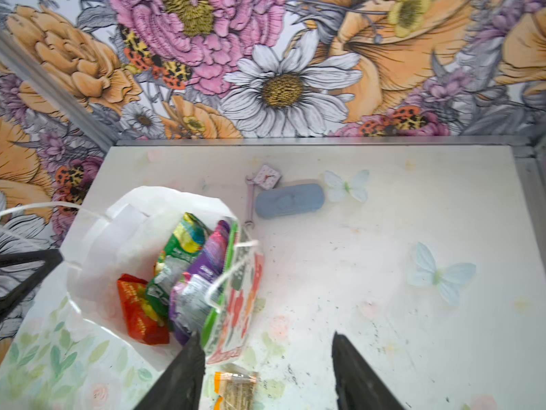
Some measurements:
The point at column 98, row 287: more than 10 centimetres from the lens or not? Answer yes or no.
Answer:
yes
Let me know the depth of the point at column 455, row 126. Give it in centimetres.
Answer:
55.5 centimetres
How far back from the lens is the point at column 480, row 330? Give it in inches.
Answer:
15.2 inches
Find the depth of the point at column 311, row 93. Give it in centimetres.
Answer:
53.7 centimetres
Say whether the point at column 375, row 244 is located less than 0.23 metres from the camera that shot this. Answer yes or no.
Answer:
no
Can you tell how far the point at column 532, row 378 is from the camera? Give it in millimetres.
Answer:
349 millimetres
